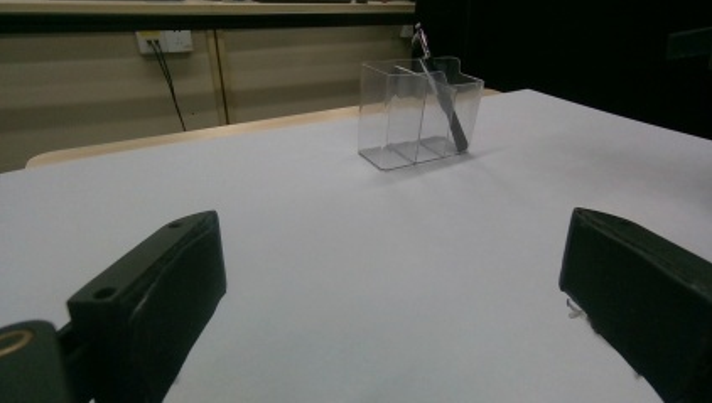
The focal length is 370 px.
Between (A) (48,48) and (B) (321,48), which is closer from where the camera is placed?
(A) (48,48)

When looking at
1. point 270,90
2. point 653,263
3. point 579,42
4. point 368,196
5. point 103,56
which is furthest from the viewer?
point 270,90

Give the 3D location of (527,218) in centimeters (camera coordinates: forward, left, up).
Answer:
(32.3, -15.1, -1.5)

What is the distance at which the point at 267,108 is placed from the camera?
157.3 centimetres

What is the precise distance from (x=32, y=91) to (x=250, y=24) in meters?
0.714

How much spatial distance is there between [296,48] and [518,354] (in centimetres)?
153.7

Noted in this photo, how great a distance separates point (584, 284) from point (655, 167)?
45.8 cm

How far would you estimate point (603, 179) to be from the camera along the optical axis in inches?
15.60

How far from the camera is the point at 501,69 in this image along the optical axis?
50.59 inches

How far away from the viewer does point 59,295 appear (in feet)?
0.735

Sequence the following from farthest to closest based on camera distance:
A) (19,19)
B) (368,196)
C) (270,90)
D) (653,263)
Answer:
(270,90) > (19,19) > (368,196) > (653,263)

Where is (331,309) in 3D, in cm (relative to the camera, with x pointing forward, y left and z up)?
(22.5, 1.5, -6.6)

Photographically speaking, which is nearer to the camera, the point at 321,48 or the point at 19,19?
the point at 19,19

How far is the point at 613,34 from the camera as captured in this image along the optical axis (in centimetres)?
94.8

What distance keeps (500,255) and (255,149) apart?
284mm

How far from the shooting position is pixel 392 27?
1.707 meters

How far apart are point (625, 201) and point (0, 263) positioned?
1.694ft

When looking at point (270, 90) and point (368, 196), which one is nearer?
point (368, 196)

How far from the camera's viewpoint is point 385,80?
13.65 inches

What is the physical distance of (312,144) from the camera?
0.439m

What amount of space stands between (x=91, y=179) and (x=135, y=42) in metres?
1.101

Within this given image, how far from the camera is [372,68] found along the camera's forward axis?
1.187ft

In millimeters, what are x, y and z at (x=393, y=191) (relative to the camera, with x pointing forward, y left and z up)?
(352, -36, 10)
